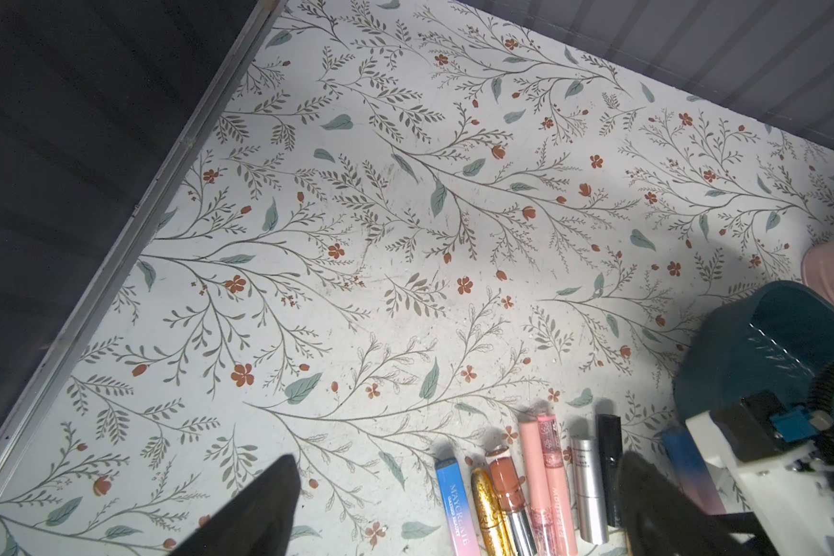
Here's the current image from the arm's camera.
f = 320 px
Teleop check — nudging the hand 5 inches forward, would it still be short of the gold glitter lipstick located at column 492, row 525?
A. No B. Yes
A
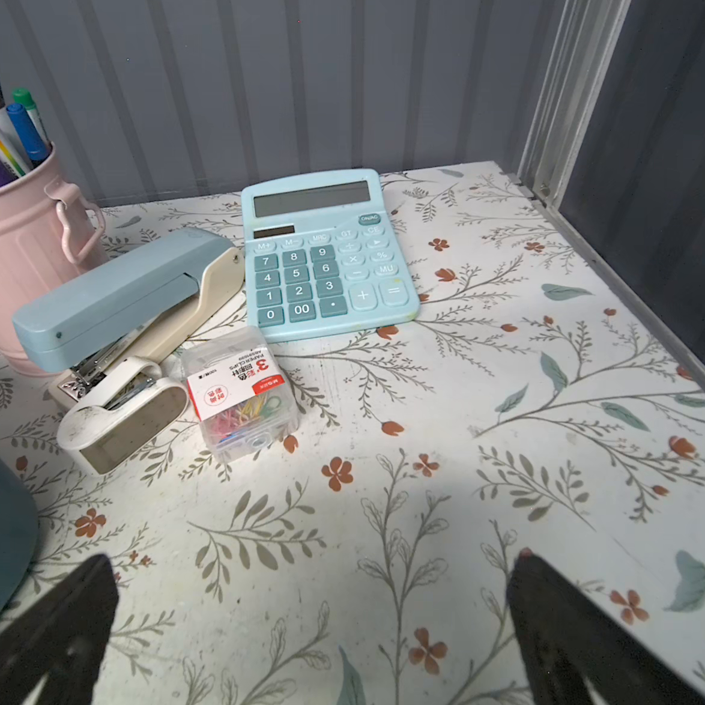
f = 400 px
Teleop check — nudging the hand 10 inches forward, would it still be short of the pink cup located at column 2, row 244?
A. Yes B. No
B
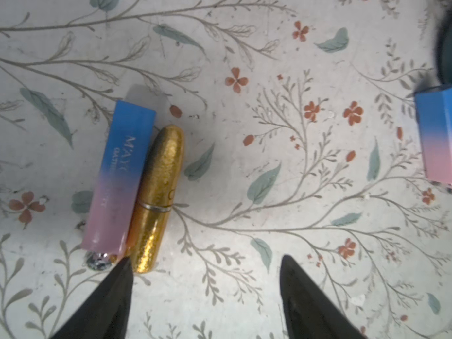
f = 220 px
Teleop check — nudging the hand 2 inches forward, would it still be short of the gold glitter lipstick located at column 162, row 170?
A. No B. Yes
A
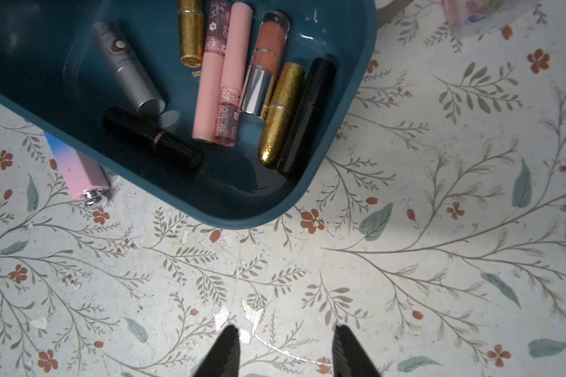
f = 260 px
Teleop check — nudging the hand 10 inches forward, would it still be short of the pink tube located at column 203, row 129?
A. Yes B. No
B
